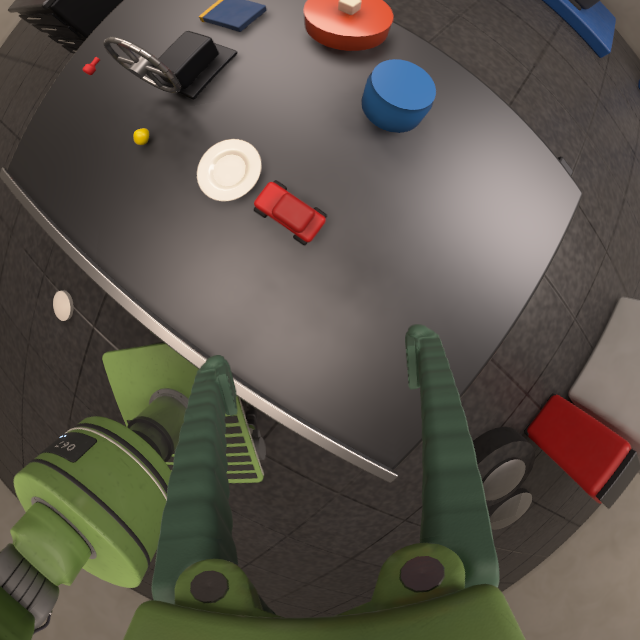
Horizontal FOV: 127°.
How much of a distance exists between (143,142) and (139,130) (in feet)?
0.090

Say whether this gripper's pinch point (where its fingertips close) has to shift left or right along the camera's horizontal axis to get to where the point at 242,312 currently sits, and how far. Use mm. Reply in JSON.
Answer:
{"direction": "left", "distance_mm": 137}

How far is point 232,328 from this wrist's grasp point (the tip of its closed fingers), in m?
0.321

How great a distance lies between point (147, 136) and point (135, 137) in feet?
0.082

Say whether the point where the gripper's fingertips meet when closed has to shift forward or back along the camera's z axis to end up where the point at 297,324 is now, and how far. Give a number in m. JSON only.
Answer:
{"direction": "forward", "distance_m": 0.278}

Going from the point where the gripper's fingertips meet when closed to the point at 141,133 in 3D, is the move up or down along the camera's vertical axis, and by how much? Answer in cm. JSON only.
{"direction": "up", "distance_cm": 39.3}

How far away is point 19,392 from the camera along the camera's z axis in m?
1.455

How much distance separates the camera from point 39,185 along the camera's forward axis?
0.431 m

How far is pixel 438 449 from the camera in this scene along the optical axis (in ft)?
0.276

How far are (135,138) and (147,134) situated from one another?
0.025 metres

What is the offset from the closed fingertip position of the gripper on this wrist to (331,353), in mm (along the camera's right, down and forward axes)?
(22, 25, 289)

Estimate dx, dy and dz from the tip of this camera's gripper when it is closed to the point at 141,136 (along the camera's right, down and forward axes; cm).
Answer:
(-34.1, -38.7, 17.0)

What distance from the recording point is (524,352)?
1.406m

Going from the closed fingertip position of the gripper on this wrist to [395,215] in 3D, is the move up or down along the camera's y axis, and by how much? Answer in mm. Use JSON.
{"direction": "up", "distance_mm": 218}

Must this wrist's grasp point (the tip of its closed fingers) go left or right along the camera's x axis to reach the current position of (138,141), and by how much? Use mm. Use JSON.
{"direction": "left", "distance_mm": 350}

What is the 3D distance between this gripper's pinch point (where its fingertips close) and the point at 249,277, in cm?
30.8

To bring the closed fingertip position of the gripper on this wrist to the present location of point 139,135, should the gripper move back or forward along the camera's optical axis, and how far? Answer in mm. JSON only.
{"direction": "forward", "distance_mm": 167}

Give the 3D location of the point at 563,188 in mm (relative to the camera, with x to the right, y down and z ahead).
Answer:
(564, -305, 452)

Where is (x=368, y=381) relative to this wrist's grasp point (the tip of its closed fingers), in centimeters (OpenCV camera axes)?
(9.3, 8.0, 30.1)

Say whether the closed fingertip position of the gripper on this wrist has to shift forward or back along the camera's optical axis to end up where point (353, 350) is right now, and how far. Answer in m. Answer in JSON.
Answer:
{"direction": "forward", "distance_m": 0.289}
